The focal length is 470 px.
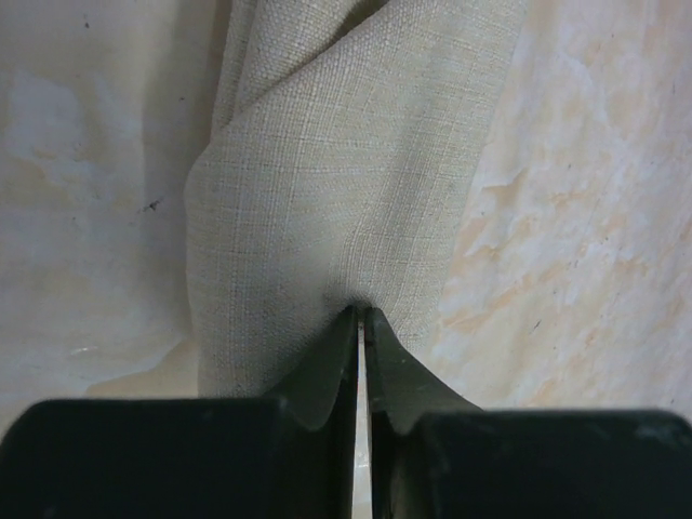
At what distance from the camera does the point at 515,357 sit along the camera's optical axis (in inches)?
9.78

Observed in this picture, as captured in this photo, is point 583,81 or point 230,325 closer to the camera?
point 230,325

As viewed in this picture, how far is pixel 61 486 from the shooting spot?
0.031 metres

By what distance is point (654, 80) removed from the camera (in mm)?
225

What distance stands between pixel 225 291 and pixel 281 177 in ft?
0.097

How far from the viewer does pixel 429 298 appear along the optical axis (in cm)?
14.8

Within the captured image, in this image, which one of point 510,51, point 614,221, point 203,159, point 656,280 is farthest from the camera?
point 656,280

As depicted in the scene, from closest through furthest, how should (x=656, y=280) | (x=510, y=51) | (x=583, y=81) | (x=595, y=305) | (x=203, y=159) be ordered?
(x=203, y=159) < (x=510, y=51) < (x=583, y=81) < (x=595, y=305) < (x=656, y=280)

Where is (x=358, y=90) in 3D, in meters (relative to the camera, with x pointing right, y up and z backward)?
(0.003, 0.038, -0.104)

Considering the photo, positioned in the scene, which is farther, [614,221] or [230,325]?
[614,221]

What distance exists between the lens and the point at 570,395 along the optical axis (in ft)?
1.017

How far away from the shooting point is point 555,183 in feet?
0.689

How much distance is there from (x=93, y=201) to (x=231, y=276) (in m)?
0.037

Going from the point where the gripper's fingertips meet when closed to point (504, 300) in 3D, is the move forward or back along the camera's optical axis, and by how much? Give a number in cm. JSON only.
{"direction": "forward", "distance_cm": 7.3}

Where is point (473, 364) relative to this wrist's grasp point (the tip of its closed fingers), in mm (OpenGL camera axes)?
(57, -32, -78)

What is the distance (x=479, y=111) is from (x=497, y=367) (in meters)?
0.154

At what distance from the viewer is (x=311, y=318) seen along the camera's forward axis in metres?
0.121

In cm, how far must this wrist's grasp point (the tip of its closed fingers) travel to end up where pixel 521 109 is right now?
10.5

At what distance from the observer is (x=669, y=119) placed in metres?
0.247

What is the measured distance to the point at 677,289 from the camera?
0.352 m

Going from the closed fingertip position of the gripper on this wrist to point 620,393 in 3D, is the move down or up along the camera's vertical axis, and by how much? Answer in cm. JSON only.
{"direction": "down", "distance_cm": 8.8}

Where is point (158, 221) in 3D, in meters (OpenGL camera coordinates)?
(-0.048, 0.010, -0.120)

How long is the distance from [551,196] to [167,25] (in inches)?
6.86

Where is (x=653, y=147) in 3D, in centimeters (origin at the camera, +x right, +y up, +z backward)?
(16.9, 6.1, -24.8)

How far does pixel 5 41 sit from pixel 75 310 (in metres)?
0.060

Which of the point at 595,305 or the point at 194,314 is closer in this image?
the point at 194,314
